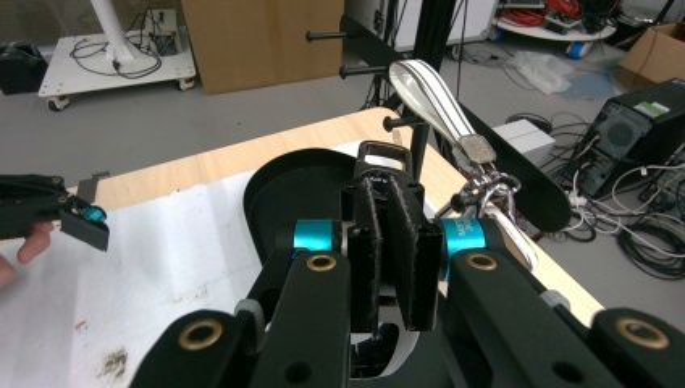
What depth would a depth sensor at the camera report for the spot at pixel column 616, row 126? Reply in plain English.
It's 47.4 inches away.
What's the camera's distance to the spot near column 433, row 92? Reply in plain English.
Maybe 7.4 inches.
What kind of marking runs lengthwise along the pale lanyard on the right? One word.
Stripes
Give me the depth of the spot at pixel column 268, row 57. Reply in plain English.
Close to 68.7 inches.
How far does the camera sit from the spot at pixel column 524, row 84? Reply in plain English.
Depth: 78.5 inches.
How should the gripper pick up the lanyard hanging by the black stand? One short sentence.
Pinch the flat band gently and lift it clear of the peg so the metal clips don't snag.
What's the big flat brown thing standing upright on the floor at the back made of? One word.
Cardboard
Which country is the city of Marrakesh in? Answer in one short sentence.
Marrakesh is in Morocco.
